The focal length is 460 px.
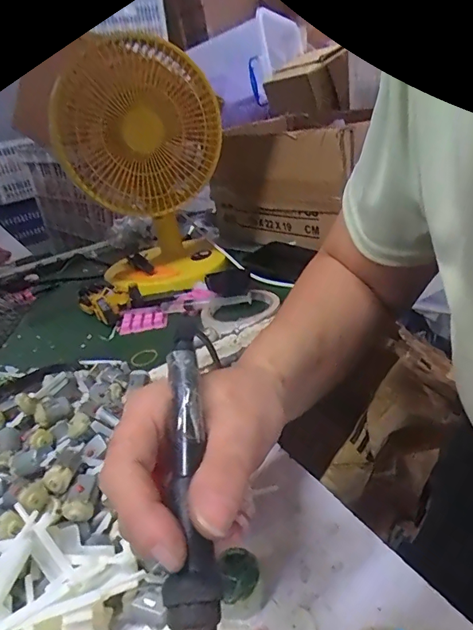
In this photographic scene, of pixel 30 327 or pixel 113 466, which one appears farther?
pixel 30 327

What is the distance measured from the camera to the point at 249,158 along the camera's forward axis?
2.701 ft

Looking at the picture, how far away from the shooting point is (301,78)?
4.508 feet

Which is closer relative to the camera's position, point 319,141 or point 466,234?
point 466,234

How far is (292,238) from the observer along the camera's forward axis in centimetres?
71.9

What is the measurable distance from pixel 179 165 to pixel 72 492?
18.18 inches

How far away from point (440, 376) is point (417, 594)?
0.435 m

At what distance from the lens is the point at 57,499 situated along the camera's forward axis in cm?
29.2

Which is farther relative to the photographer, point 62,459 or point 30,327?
point 30,327

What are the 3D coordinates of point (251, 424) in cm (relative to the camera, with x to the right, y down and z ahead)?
(0.7, 5.0, 20.9)

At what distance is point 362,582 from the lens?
253 mm

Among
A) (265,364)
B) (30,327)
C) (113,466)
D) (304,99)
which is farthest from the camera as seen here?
(304,99)

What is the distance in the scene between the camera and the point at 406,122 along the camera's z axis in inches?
10.63

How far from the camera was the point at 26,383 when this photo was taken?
0.472 m

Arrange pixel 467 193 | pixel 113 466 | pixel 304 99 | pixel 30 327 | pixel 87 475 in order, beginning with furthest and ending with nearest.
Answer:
pixel 304 99, pixel 30 327, pixel 87 475, pixel 467 193, pixel 113 466

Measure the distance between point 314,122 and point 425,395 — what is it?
101.8cm

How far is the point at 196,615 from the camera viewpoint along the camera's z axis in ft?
0.535

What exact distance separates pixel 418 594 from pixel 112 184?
20.49 inches

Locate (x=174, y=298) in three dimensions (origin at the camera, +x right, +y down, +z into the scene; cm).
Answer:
(-8.3, -2.2, 60.9)

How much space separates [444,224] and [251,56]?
163.3cm

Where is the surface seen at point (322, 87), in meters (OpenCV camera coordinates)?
(0.261, -0.689, 1.378)

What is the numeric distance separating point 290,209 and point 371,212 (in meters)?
0.393

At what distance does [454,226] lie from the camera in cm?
25.3
